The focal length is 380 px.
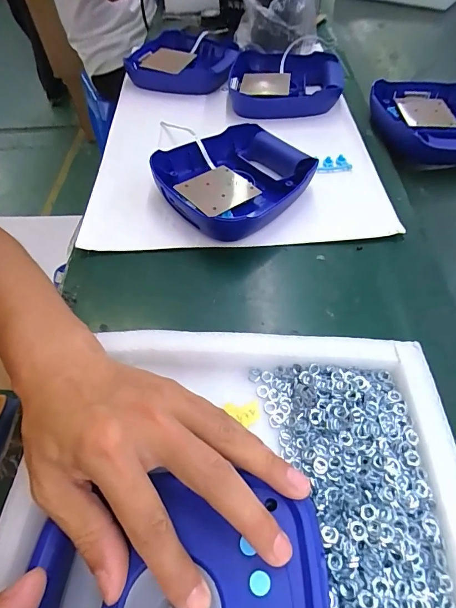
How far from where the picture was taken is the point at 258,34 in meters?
0.700

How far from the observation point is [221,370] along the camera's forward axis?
32.0cm

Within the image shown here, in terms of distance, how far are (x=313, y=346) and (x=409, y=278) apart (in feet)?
0.553

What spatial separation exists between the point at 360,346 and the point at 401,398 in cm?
4.8

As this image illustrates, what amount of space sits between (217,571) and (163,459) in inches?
2.61

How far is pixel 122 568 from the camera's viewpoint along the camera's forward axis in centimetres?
20.0

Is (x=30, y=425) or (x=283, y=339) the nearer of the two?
(x=30, y=425)

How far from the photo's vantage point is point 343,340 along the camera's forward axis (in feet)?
1.005

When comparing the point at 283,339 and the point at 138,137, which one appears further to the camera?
the point at 138,137

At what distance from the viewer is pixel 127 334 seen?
0.319 metres

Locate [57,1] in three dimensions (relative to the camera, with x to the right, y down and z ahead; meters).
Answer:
(-0.426, -0.755, 0.938)

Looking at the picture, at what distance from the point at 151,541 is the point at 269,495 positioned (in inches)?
2.85

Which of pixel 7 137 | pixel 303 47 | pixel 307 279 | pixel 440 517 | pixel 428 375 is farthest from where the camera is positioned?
pixel 7 137

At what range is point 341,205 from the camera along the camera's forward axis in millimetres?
512

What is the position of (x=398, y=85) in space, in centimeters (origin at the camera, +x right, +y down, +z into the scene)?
(27.1, -34.8, 59.8)

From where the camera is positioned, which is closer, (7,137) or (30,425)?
(30,425)

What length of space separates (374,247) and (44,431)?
371 millimetres

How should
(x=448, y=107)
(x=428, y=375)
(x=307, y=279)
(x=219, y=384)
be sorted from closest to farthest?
(x=428, y=375) < (x=219, y=384) < (x=307, y=279) < (x=448, y=107)

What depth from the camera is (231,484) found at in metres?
0.202

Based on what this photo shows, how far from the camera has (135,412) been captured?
21.8cm

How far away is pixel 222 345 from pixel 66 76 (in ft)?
5.847

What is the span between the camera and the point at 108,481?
7.73 inches

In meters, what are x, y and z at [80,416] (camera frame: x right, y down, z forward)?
(-0.083, 0.064, 0.212)
